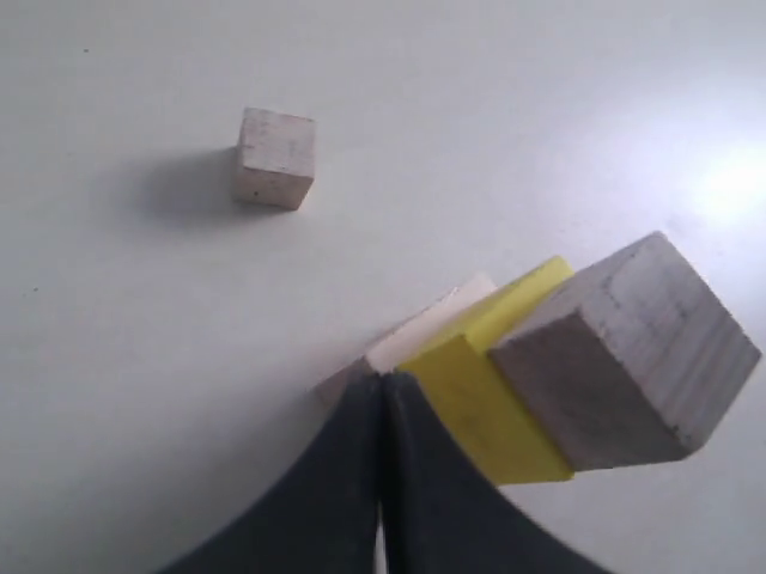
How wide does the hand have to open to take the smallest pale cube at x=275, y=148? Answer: 41 mm
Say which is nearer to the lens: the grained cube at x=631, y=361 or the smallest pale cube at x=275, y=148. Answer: the grained cube
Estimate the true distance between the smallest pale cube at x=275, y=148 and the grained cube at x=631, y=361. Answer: 219 mm
